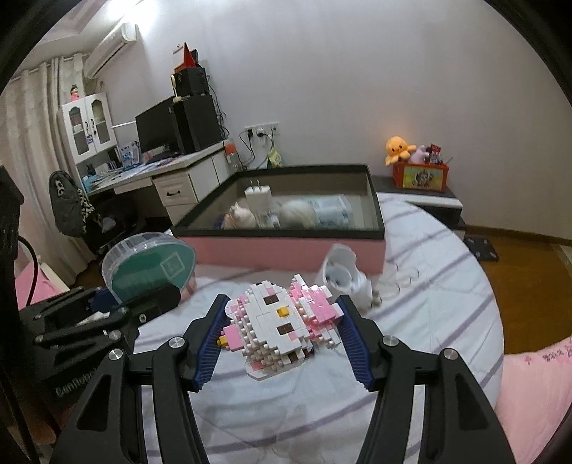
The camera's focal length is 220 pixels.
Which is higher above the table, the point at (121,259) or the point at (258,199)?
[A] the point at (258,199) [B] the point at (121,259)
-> [B] the point at (121,259)
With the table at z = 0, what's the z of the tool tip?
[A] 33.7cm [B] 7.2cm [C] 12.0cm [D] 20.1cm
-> [B] 7.2cm
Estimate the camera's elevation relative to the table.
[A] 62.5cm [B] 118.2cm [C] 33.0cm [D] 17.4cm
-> [D] 17.4cm
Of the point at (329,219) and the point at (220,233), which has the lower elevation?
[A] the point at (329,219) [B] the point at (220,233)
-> [A] the point at (329,219)
